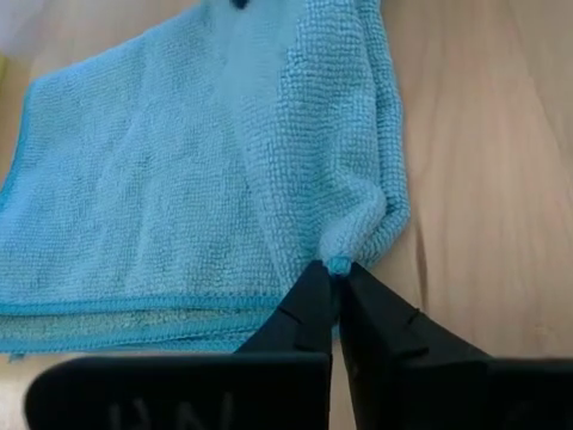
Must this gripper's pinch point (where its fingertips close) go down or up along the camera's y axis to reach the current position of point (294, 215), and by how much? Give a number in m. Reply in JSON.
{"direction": "up", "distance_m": 0.020}

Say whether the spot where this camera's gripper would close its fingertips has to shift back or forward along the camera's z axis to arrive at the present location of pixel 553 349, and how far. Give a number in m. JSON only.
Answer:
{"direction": "back", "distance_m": 0.019}

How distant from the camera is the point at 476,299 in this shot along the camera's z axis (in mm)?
101

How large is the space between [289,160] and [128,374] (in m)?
0.09

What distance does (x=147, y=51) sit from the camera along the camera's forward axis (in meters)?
0.19

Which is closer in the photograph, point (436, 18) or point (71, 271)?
point (436, 18)

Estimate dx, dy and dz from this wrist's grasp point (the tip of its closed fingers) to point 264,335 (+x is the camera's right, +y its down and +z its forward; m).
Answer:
(-0.018, 0.000, -0.043)

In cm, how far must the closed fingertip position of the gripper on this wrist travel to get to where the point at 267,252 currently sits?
2.8

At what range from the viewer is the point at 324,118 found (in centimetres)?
12.4

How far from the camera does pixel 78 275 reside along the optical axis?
167mm

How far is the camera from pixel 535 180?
0.337ft

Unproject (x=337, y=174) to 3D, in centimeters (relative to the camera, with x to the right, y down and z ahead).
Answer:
(1.6, -1.2, 11.9)

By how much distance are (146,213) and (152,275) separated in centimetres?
2.9

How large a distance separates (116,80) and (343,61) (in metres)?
0.13

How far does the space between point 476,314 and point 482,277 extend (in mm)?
10

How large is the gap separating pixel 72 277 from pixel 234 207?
8.5 cm

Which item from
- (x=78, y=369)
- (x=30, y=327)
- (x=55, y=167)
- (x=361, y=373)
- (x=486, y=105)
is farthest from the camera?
(x=55, y=167)

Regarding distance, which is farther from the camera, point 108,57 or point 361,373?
point 108,57

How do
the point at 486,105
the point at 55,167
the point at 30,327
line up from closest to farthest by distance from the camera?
the point at 486,105 < the point at 30,327 < the point at 55,167

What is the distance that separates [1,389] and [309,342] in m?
0.20

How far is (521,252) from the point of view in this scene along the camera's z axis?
3.90 inches

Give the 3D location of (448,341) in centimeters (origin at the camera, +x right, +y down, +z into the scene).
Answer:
(2.7, 2.1, 6.3)

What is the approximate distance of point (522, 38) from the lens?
0.381ft

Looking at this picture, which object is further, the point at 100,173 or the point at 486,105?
the point at 100,173

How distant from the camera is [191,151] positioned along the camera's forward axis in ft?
0.53

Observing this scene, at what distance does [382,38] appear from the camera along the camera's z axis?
5.33 inches

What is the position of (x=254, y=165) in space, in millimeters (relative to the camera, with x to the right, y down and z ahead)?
(-10, -16, 125)
